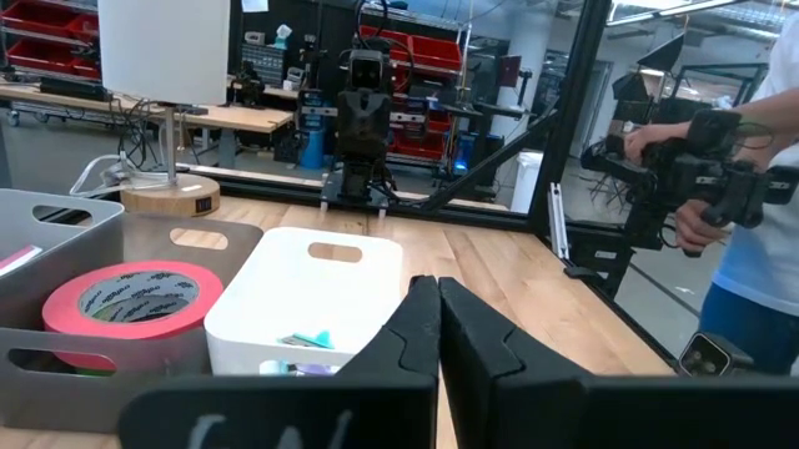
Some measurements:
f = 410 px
gripper tip distance to the white bin near 295,293 = 33.8 centimeters.
